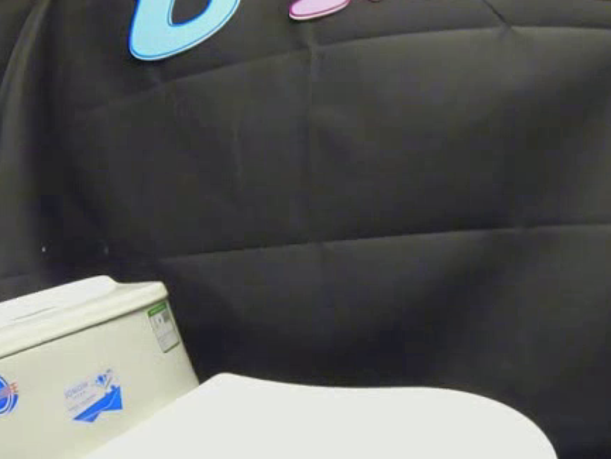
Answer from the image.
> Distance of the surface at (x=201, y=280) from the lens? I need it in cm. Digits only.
85.3
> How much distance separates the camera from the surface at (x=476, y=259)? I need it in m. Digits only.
0.684
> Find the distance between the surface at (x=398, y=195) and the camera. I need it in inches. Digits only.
28.6
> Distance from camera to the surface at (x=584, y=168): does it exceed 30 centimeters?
yes
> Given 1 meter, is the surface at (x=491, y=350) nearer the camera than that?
yes
